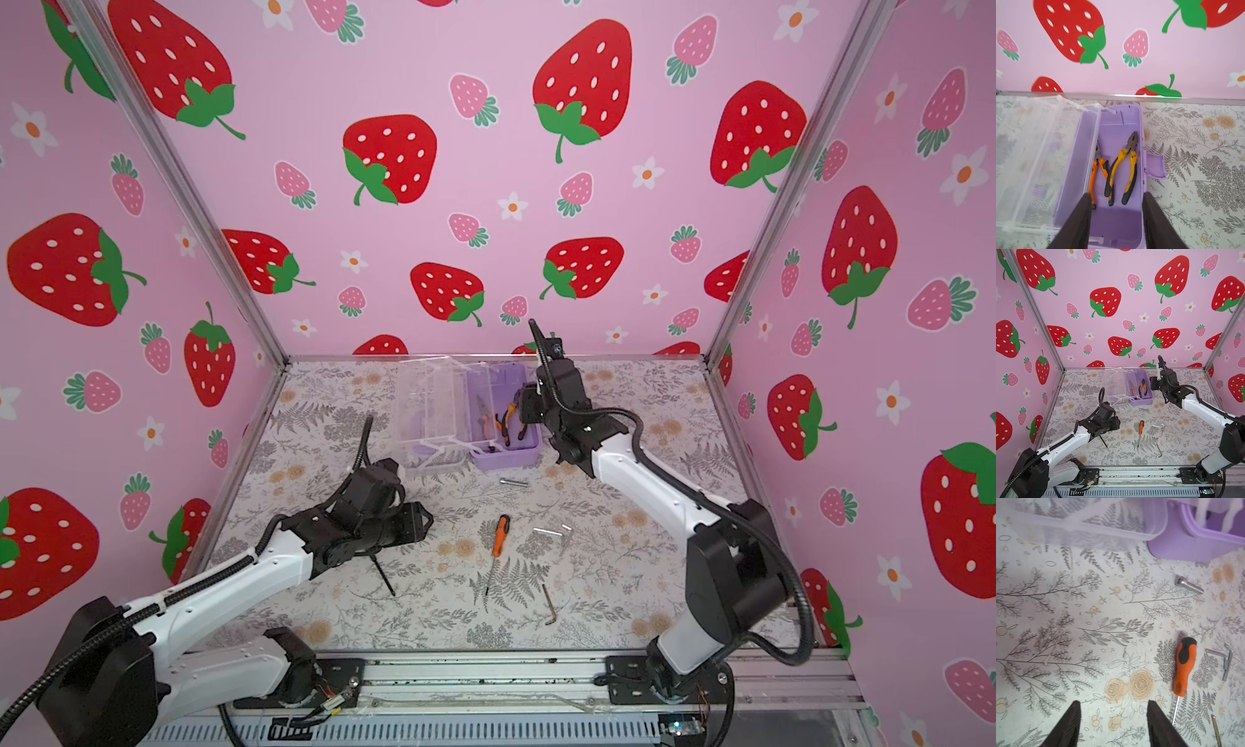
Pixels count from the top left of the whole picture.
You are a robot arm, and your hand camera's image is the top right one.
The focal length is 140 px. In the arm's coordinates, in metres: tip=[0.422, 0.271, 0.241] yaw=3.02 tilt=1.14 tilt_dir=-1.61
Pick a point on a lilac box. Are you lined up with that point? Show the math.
Lilac box: at (1122, 120)
Going straight down, the gripper lands at: (1134, 225)
Error right in the picture ≈ -0.013 m
Error up in the picture ≈ 0.225 m
Picture right, in the arm's axes = (cos(yaw), sin(yaw)) = (cos(3.02), sin(3.02)) = (-0.993, 0.121)
Picture up, in the arm's axes = (-sin(yaw), cos(yaw)) = (-0.121, -0.993)
Move = error right × picture right + error up × picture up = -0.013 × (-0.993, 0.121) + 0.225 × (-0.121, -0.993) = (-0.014, -0.225) m
Target = tip + move = (0.422, 0.271) + (-0.014, -0.225) = (0.408, 0.046) m
Distance to move = √((-0.014)² + (-0.225)²) = 0.225 m
Lined up (within 0.02 m)? 0.225 ≥ 0.02, so no
